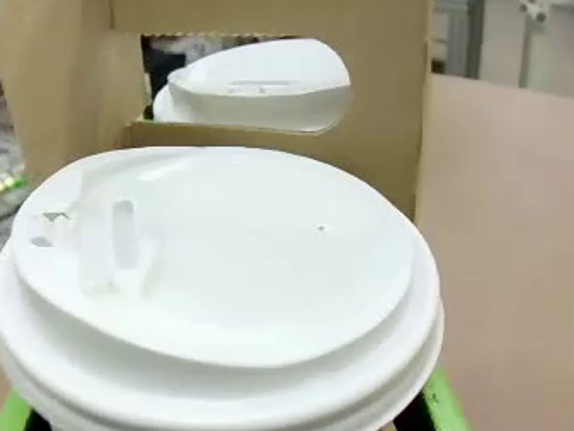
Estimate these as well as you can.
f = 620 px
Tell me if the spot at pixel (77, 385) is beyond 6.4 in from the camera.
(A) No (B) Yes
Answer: A
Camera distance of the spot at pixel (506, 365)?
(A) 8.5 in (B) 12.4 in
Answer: B
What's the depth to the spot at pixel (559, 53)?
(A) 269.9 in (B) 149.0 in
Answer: B
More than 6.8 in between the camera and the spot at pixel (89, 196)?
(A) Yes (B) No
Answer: B
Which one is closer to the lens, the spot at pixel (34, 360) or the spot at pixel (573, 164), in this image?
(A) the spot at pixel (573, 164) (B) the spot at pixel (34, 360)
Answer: B
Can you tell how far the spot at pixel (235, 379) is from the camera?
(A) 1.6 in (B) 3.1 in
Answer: B
